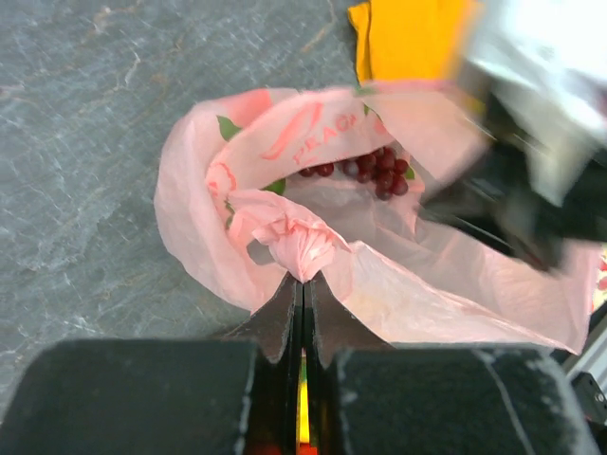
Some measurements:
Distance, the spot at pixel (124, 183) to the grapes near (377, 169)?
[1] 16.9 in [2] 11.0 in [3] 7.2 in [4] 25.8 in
2
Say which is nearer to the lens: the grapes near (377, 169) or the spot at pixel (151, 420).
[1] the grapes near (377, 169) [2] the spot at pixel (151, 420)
2
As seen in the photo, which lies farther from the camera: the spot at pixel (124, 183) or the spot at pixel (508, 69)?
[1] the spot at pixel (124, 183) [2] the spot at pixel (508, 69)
1
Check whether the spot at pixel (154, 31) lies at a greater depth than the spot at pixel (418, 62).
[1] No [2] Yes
1
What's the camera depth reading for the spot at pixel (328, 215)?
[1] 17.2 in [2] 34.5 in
1
